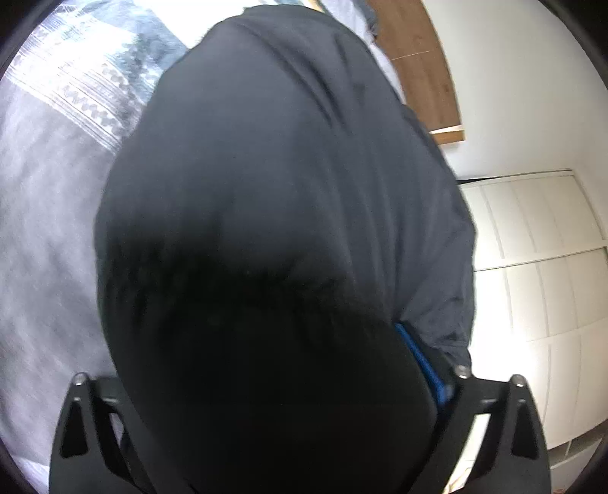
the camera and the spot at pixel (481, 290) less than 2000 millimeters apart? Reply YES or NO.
YES
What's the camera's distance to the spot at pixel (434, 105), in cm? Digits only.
101.7
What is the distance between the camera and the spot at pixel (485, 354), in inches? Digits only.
40.7
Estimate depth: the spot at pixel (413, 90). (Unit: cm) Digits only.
97.2
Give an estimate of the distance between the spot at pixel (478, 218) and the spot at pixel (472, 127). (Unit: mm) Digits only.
675
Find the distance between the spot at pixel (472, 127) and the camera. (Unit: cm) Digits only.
107.3
